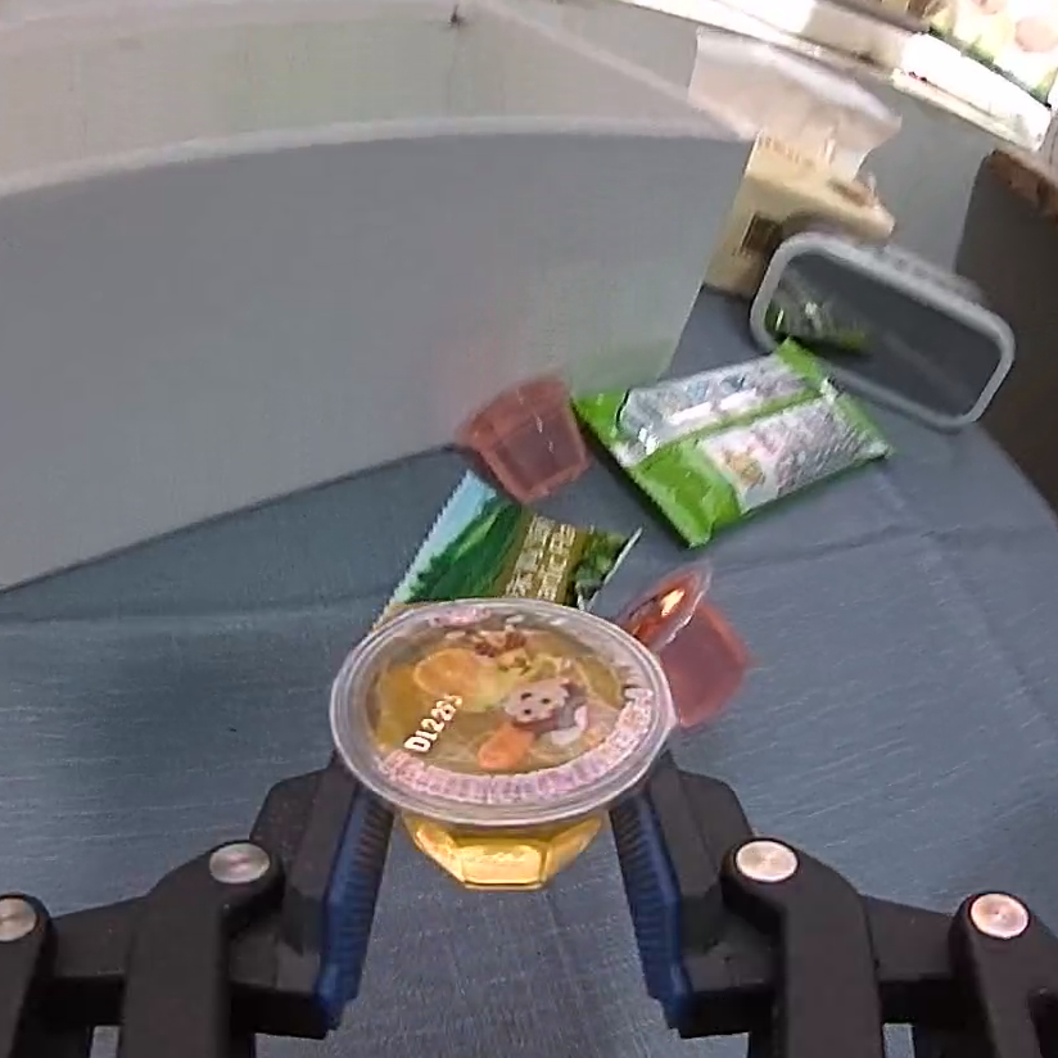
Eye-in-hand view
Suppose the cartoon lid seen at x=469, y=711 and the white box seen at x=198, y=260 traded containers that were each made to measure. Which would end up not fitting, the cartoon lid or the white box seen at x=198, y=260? the white box
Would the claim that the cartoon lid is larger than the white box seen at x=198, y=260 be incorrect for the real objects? yes
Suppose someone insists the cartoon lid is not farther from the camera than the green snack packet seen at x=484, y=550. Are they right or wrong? right
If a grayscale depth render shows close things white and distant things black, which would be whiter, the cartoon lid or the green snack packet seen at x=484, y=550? the cartoon lid
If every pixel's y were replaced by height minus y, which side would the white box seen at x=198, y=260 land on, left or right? left
